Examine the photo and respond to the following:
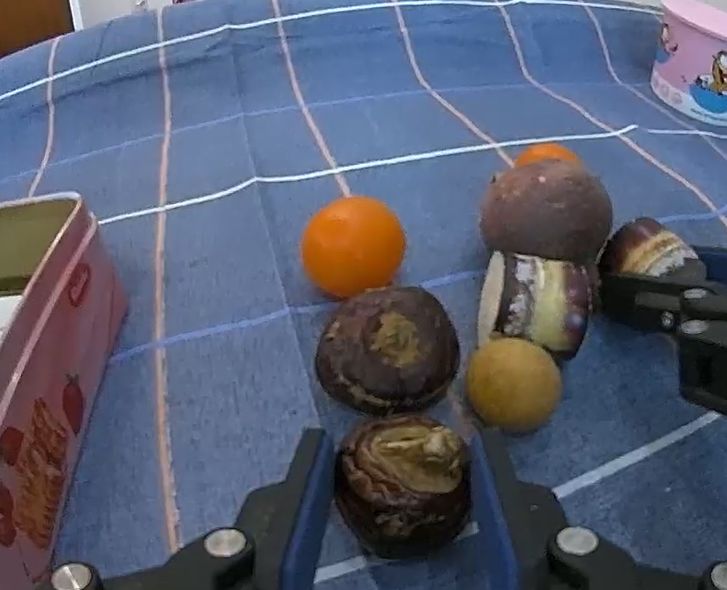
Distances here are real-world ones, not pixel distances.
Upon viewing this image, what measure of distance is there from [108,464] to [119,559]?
0.105ft

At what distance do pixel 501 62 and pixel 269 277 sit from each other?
11.04 inches

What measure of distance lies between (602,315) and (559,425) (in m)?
0.053

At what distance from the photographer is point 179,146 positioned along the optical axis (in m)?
0.285

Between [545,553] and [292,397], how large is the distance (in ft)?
0.320

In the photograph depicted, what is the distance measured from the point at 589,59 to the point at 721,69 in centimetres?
11.6

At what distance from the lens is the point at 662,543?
0.113 meters

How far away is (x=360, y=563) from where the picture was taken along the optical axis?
0.116 meters

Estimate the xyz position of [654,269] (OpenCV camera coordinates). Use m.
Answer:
(0.100, -0.010, 0.158)

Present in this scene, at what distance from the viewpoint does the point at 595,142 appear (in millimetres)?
279

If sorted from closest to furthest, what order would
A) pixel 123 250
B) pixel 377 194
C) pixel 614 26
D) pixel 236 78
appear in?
pixel 123 250
pixel 377 194
pixel 236 78
pixel 614 26

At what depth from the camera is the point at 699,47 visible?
0.977ft

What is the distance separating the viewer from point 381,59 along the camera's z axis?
0.350 metres

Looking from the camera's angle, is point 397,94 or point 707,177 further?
point 397,94

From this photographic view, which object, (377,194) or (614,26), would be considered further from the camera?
(614,26)

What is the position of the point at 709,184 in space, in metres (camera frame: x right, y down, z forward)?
(0.191, -0.064, 0.237)

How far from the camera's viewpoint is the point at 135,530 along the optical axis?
0.402 ft

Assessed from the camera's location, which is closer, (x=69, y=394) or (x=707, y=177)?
(x=69, y=394)

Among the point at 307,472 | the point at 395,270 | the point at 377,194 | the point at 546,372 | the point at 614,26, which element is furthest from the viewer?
the point at 614,26

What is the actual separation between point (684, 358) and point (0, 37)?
444.6 centimetres

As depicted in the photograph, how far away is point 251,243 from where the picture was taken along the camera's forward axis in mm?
213

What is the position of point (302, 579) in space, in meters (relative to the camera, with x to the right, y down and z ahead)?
(-0.011, 0.047, 0.077)

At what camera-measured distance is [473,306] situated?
0.184m
